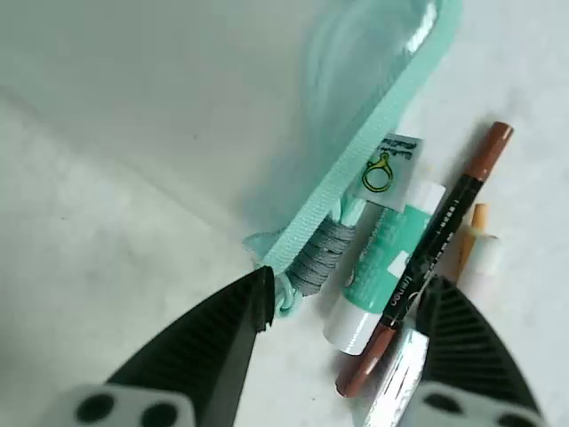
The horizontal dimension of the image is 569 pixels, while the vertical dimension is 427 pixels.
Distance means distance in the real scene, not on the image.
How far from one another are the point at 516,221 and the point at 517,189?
15 millimetres

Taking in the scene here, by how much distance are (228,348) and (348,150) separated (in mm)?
79

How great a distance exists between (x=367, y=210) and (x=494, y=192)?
2.32 inches

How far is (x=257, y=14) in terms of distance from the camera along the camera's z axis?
151 mm

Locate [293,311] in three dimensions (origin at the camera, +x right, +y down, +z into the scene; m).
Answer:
(0.000, 0.042, 0.171)

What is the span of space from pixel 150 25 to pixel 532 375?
24.7 cm

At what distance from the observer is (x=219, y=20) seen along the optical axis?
0.493 ft

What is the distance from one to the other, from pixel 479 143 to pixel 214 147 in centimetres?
11.3

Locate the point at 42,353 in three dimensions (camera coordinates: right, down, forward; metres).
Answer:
(-0.114, 0.063, 0.182)

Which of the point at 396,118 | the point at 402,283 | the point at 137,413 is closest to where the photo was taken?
the point at 137,413

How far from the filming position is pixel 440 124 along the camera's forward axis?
17.0 centimetres

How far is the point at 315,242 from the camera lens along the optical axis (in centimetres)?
16.4

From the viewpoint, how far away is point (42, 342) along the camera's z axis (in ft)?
0.592

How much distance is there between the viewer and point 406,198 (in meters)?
0.161

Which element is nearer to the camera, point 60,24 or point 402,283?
point 60,24

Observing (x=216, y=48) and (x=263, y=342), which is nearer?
(x=216, y=48)

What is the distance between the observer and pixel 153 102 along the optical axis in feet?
0.512

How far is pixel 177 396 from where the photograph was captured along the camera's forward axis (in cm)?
7.6

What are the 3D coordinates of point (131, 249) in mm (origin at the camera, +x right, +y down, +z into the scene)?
(-70, 15, 172)

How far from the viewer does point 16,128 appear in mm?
154

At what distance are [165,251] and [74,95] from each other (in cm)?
7.0

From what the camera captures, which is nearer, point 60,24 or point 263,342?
point 60,24

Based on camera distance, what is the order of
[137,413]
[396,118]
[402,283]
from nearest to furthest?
1. [137,413]
2. [396,118]
3. [402,283]
